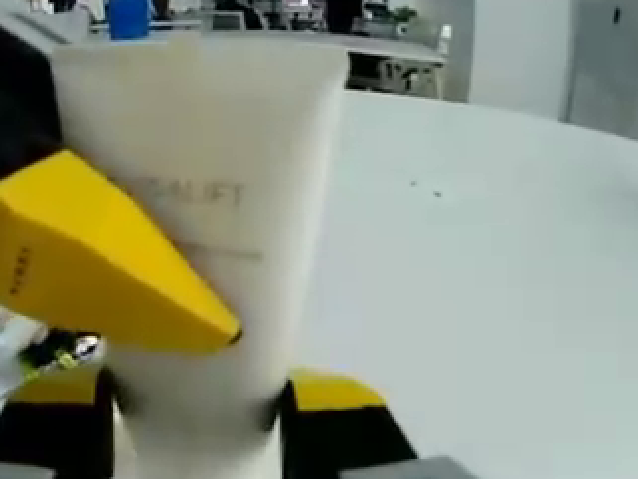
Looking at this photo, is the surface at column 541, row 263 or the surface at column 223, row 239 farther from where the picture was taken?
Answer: surface at column 541, row 263
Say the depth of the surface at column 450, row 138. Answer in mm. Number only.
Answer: 695
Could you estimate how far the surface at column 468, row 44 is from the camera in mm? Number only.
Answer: 2351
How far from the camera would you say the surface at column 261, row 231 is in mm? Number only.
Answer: 71
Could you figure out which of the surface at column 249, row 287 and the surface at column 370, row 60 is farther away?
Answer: surface at column 370, row 60
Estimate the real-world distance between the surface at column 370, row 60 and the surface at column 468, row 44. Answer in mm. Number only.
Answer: 883
